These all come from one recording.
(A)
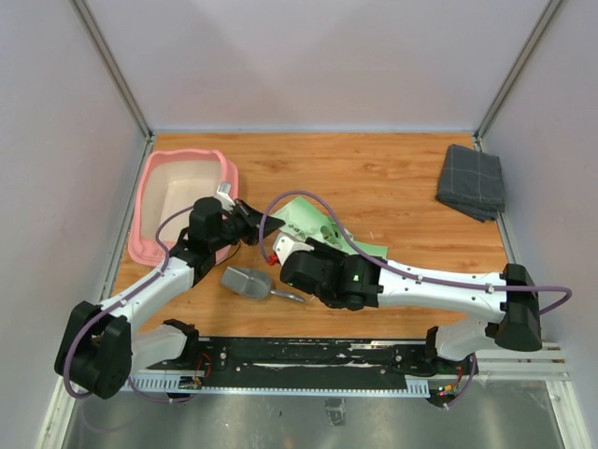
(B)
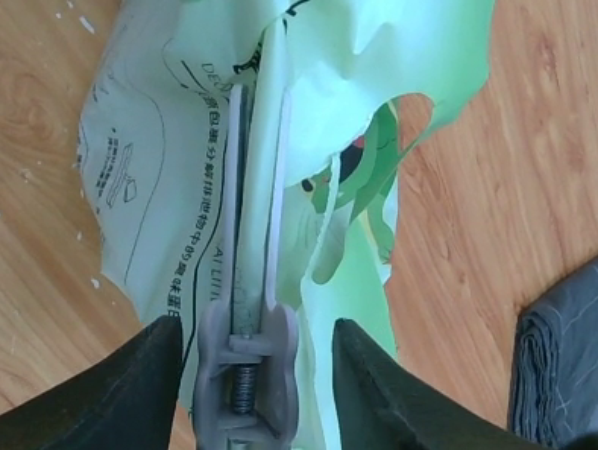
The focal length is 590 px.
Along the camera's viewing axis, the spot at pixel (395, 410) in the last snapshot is 8.7 centimetres out.
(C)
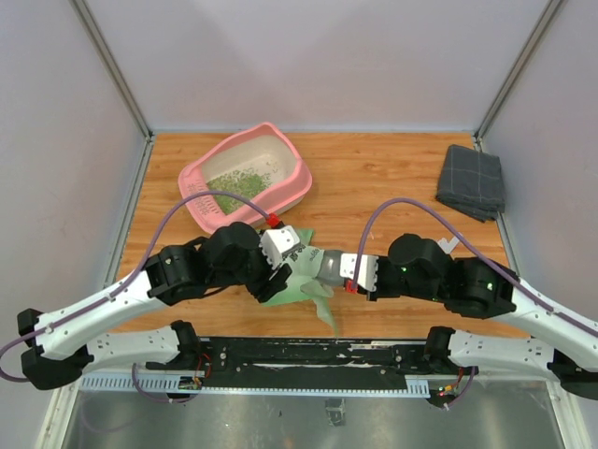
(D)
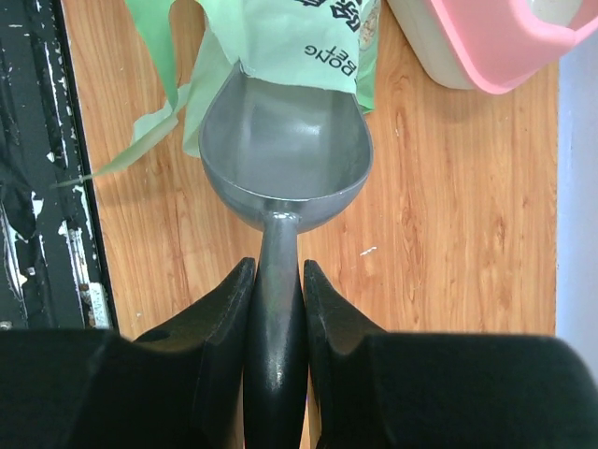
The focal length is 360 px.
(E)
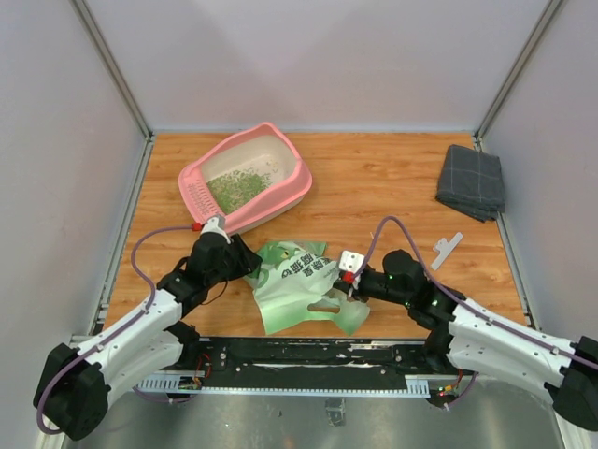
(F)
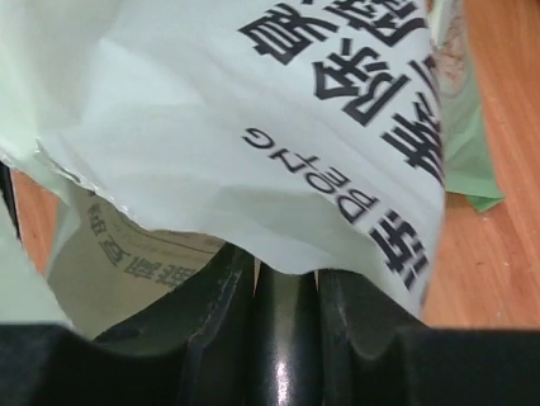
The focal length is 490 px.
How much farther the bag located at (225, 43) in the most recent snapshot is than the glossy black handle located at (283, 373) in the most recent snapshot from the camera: 2.9 centimetres.
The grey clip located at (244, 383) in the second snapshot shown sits 13.7 centimetres from the camera.
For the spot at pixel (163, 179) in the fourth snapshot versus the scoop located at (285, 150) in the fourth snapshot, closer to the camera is the scoop located at (285, 150) in the fourth snapshot.
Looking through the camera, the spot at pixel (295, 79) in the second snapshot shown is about 15.8 centimetres away.
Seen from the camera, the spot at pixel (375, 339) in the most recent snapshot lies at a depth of 7.1 centimetres.
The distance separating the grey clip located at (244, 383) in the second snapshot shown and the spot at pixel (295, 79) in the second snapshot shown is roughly 7.9 centimetres.
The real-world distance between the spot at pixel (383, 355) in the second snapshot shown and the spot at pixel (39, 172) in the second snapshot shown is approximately 21.7 centimetres.
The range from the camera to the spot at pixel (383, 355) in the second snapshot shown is 11.6 centimetres.
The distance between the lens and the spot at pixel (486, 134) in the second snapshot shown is 49.1 centimetres.
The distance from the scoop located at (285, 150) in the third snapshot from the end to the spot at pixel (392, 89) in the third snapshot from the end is 32.4 centimetres.
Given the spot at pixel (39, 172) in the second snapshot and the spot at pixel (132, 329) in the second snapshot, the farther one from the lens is the spot at pixel (132, 329) in the second snapshot.
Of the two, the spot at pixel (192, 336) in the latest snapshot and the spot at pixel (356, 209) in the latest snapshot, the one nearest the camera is the spot at pixel (192, 336) in the latest snapshot.
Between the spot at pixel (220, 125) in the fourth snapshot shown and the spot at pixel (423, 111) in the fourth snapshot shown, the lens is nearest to the spot at pixel (220, 125) in the fourth snapshot shown.
